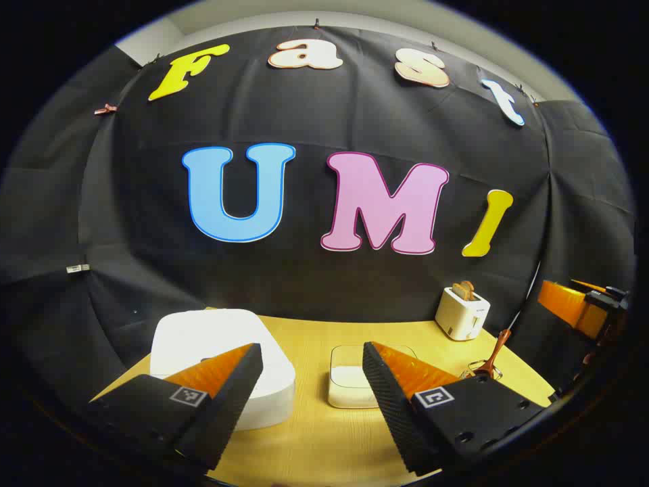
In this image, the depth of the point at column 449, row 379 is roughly 68 mm.
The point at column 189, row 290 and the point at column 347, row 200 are 652 mm apart.
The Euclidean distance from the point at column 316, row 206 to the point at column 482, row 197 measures 555 mm.
